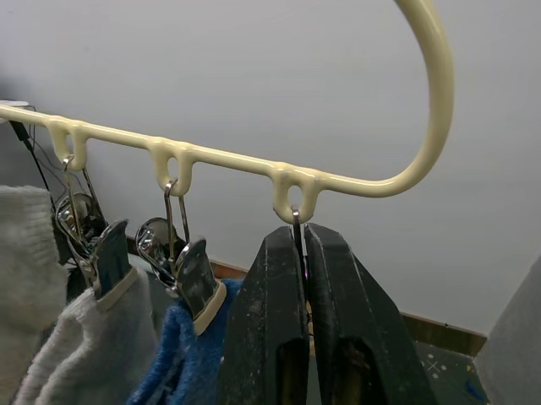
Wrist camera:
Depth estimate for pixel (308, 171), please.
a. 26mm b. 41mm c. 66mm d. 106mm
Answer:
d. 106mm
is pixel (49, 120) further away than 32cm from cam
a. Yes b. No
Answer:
b. No
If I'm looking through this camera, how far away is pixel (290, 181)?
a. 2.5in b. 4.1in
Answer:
b. 4.1in
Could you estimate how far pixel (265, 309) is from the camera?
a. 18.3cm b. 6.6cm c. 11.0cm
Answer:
b. 6.6cm
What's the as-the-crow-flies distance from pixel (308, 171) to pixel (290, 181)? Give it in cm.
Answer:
0.7cm
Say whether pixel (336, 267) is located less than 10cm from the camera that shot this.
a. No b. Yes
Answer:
b. Yes
